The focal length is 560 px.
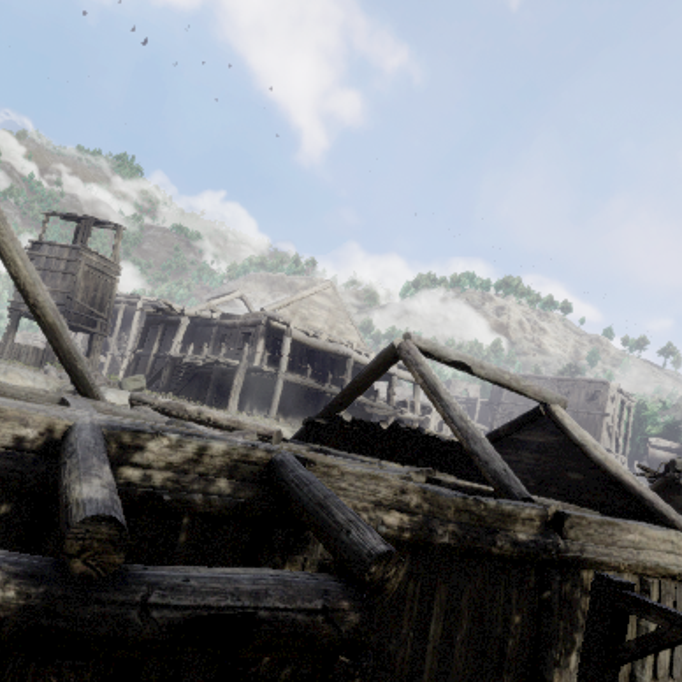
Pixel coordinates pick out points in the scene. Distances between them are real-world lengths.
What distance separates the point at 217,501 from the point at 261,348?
23.1m

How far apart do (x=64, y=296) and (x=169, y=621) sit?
91.3 ft

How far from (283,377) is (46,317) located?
17.2 m

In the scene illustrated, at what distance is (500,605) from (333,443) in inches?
354

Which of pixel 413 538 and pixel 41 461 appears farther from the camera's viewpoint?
pixel 413 538

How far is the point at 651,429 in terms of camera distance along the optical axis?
209 ft

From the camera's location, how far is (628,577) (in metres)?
9.54

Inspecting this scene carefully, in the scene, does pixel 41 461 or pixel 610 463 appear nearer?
pixel 41 461

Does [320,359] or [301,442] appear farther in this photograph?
[320,359]

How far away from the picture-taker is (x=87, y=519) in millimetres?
3496

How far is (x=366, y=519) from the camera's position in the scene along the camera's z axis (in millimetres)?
7005

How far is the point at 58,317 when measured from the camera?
10676 millimetres

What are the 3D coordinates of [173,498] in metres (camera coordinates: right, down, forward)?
(-1.81, 1.71, 5.80)

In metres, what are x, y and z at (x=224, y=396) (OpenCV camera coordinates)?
(-6.41, 3.11, 29.93)

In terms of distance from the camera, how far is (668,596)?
1006 centimetres

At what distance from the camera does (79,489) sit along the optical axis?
3930 millimetres

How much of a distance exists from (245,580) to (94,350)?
95.9ft

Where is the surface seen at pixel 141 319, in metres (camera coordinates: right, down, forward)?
(-18.90, -1.90, 51.80)

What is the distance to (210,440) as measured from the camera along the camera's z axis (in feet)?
20.4

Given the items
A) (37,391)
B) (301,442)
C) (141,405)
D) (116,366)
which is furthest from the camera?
(116,366)

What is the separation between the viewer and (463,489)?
10.6 meters

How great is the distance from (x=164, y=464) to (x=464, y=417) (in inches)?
260

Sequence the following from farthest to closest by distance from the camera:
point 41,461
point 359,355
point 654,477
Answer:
point 359,355
point 654,477
point 41,461
